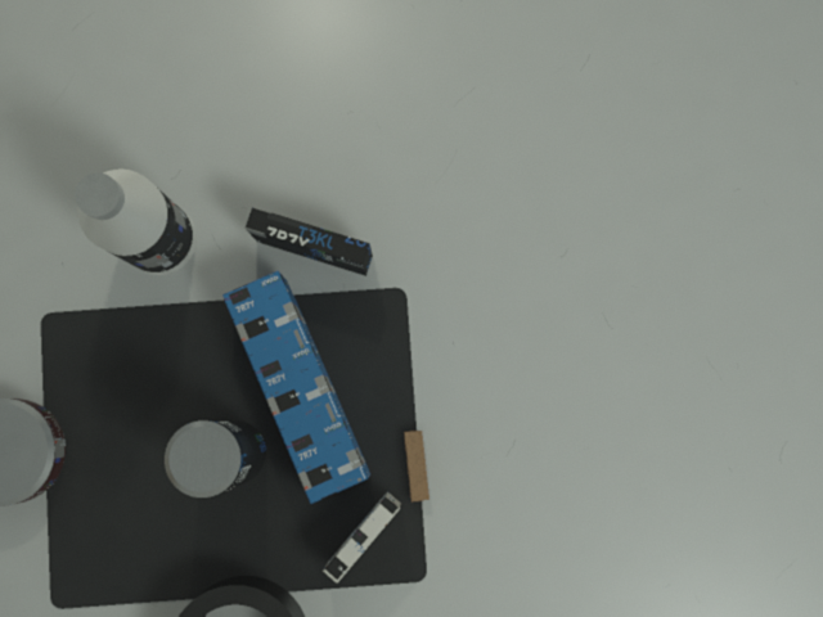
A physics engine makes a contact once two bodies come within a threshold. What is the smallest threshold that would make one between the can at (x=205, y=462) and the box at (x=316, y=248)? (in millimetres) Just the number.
145

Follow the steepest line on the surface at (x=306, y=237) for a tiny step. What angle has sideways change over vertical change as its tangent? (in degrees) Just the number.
90

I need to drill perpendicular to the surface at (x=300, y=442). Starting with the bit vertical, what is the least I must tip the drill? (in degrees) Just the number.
0

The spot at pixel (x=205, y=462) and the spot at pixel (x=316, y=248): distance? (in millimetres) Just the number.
189

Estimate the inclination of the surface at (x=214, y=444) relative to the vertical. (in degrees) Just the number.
90

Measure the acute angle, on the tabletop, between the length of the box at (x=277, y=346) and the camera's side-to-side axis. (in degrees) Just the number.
66

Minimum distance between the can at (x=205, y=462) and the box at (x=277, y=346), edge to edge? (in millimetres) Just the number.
22

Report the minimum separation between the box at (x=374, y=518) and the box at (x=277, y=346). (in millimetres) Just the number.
20

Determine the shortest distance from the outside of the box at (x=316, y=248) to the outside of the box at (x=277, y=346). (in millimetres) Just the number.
23

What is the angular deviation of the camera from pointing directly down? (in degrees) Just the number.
6

